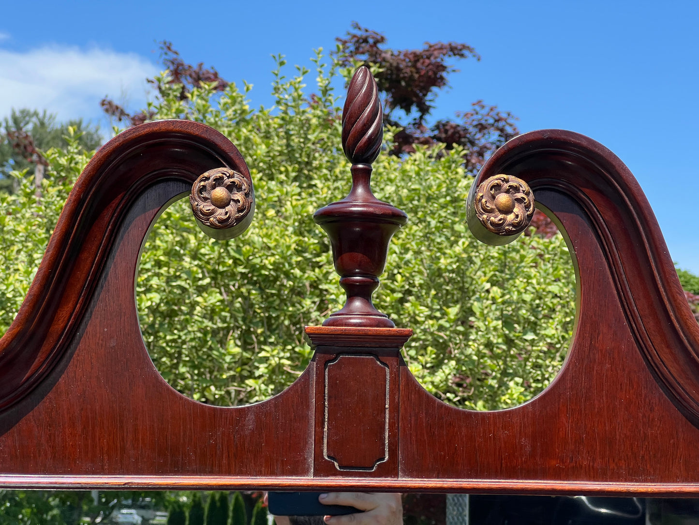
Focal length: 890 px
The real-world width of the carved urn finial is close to six centimetres.
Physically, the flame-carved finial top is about seven centimetres in length.
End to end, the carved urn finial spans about eighteen centimetres.
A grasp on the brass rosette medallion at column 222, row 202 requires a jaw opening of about four centimetres.
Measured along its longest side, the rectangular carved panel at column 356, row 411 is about eight centimetres.
